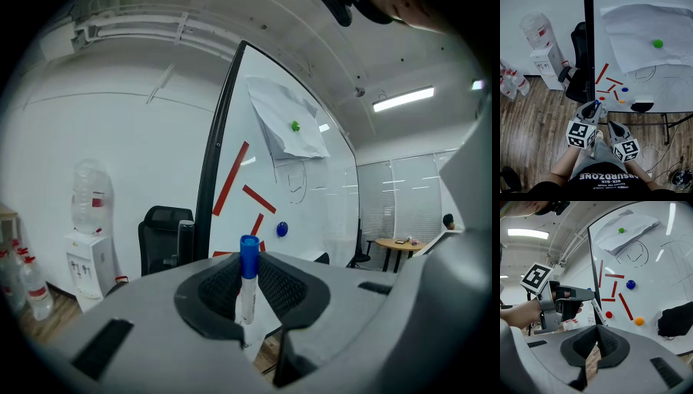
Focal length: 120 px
the depth at the blue cap at <249, 258>, in metres? Number only.

0.104

Measure the straight-line distance from pixel <205, 106> to the blue cap at <249, 258>. [metres] Number only.

1.472

Is the distance from the camera to pixel <205, 97> smaller than the distance from the camera to pixel <284, 154>? Yes or no?

No.

What's farther from the viewpoint: pixel <228, 155> or pixel <203, 233>?

pixel <228, 155>

Which object lies further away from the lens, pixel <205, 106> or pixel <265, 177>?

pixel <205, 106>

How far away from the viewer does pixel <205, 250> sit, in metres? Number only.

0.142

